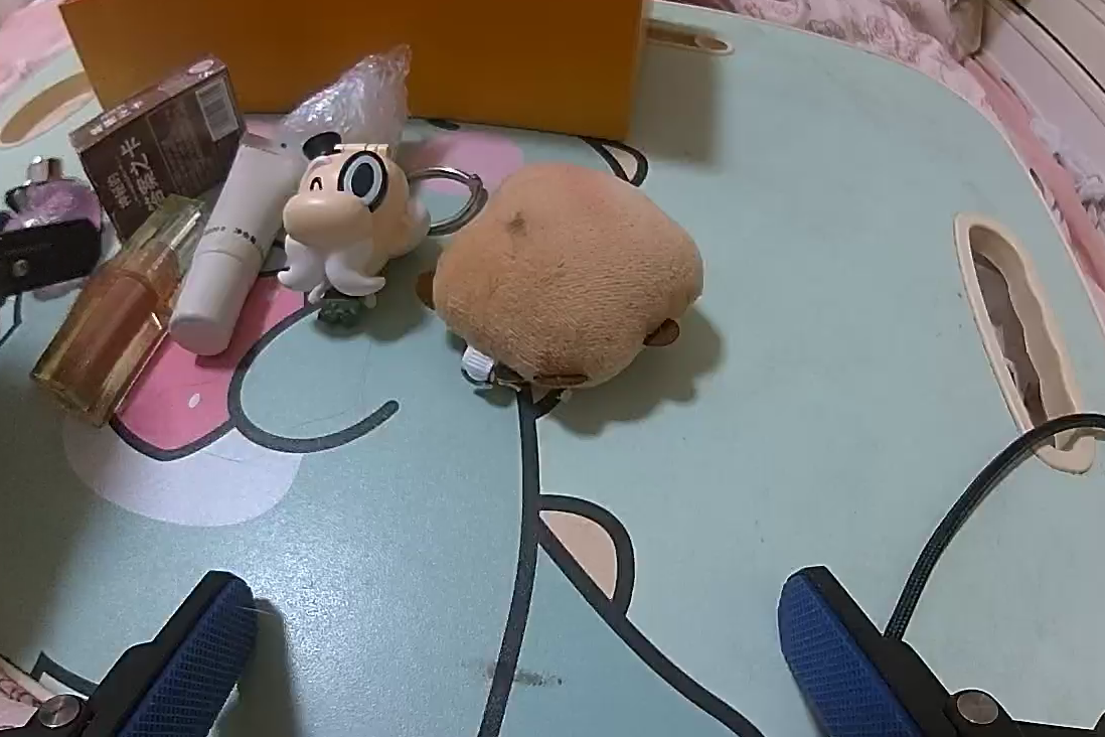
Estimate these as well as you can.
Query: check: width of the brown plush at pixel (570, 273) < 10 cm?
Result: Yes.
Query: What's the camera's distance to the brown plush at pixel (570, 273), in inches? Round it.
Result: 5 in.
